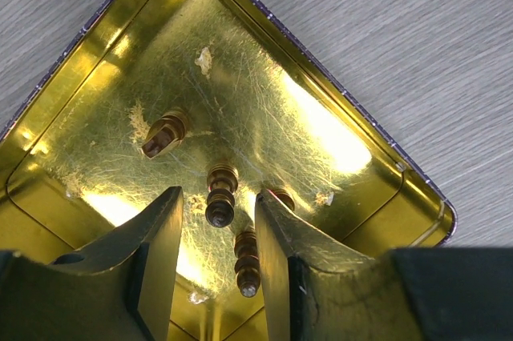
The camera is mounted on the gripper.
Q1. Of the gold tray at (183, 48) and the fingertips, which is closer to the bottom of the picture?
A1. the fingertips

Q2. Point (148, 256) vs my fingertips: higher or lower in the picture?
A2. lower

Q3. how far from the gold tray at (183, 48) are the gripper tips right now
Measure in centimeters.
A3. 7.9

